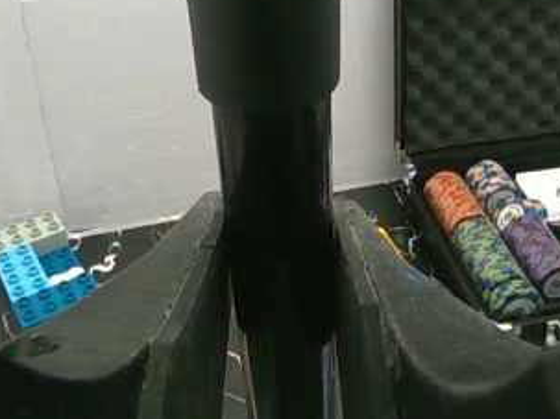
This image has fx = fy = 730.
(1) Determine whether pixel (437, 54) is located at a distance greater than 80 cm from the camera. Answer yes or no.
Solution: no
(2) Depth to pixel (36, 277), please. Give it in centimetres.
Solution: about 59.7 cm
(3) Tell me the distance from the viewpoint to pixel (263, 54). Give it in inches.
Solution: about 4.0 in
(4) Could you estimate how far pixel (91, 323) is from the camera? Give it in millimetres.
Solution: about 84 mm
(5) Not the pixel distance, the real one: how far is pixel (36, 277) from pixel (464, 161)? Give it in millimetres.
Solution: about 402 mm
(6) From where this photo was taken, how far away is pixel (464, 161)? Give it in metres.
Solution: about 0.697 m
